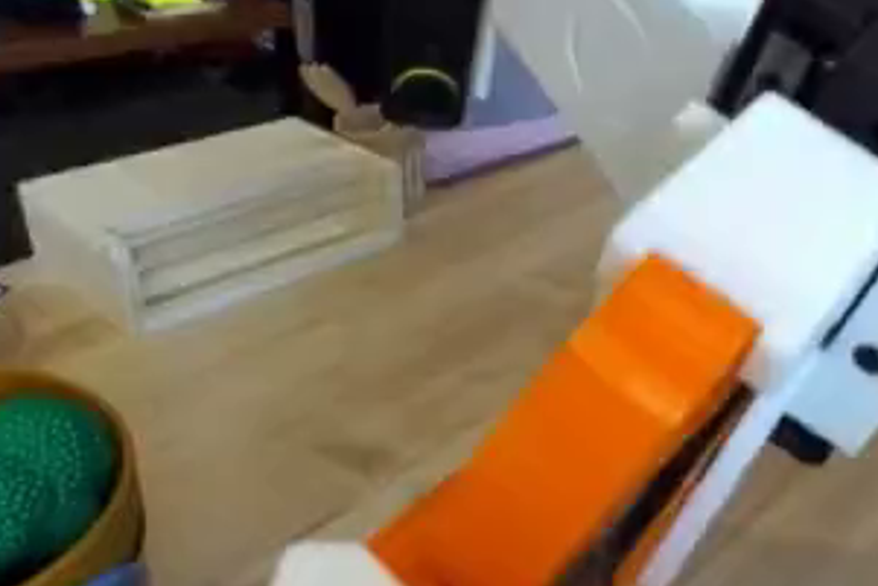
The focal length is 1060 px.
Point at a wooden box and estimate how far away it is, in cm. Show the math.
Position in the image: (179, 228)
Endpoints: (43, 267), (401, 182)
Apparent size = √((401 - 43)² + (267 - 182)²) = 368 px
Real size ≈ 20.9 cm
Distance from the camera = focal length × real size / apparent size = 1060 × 20.9 / 368 = 60.2 cm
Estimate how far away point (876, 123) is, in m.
0.18
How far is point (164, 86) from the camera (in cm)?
313.0
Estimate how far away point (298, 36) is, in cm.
272.3
